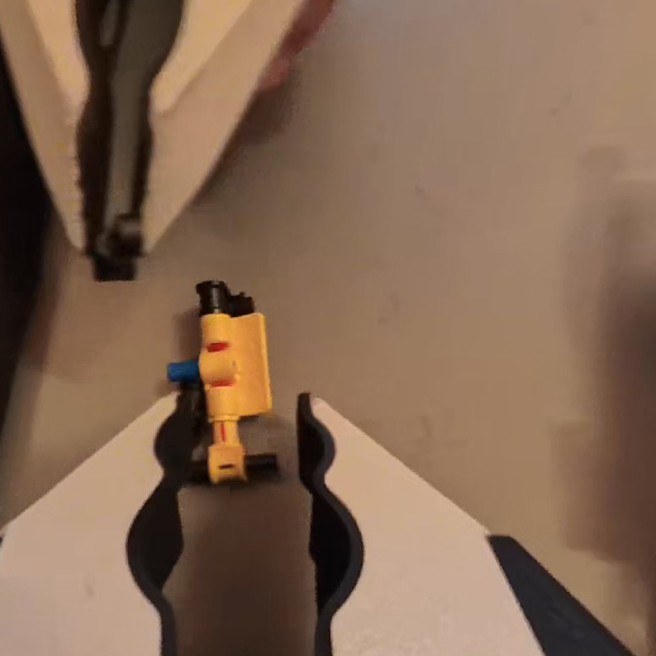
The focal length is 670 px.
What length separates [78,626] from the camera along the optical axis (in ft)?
0.23

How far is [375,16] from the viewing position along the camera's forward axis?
0.21 metres

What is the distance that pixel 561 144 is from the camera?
0.20 m

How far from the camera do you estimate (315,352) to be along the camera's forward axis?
16.9cm
